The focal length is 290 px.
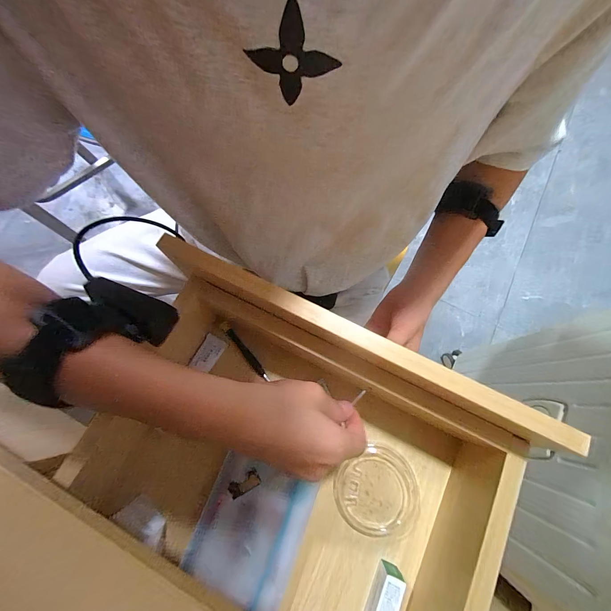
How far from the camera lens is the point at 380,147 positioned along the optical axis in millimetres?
192

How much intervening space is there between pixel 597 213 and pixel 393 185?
4.577 feet

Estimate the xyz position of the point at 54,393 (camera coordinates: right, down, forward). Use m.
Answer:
(-0.153, 0.053, 0.177)

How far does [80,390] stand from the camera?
183 mm

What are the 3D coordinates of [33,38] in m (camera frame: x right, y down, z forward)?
(-0.142, -0.140, 0.151)

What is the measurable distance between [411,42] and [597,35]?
12.0 centimetres

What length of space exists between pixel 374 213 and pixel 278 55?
0.17 metres

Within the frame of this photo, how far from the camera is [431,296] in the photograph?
13.52 inches

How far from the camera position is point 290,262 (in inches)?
13.87

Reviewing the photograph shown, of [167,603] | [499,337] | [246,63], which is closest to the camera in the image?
[246,63]

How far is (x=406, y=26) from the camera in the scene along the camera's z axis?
132mm

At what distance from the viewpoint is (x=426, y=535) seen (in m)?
0.30

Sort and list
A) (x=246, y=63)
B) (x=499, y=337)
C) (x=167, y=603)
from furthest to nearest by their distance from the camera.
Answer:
1. (x=499, y=337)
2. (x=167, y=603)
3. (x=246, y=63)

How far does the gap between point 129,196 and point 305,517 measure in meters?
1.22

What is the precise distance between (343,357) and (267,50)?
0.23 meters

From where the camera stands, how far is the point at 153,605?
0.26 metres

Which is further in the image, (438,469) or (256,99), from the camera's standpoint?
(438,469)

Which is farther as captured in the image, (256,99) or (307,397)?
(307,397)

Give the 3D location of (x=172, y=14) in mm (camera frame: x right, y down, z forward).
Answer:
(-61, -132, 132)

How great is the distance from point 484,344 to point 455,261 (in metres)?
0.77

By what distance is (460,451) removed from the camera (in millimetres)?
312

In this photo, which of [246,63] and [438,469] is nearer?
[246,63]

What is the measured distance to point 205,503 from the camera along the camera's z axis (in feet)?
0.99
